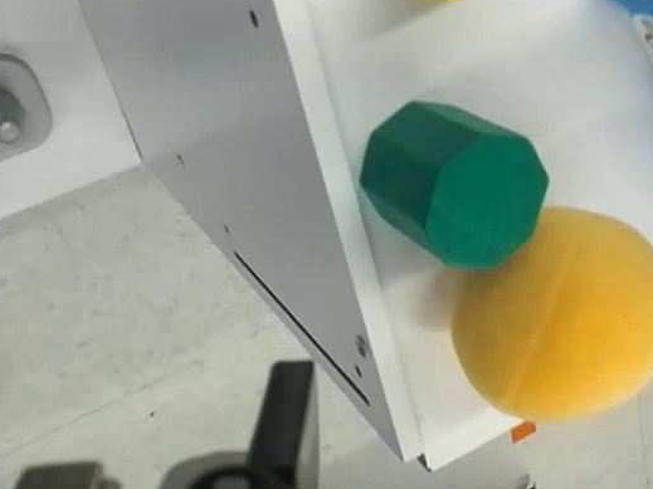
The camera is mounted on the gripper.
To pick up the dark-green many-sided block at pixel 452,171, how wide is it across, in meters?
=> 0.052
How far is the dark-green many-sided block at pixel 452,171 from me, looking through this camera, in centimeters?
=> 23.7
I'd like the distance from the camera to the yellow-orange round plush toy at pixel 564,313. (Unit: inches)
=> 10.4
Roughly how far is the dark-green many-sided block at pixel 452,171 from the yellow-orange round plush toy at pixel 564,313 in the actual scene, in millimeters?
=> 57
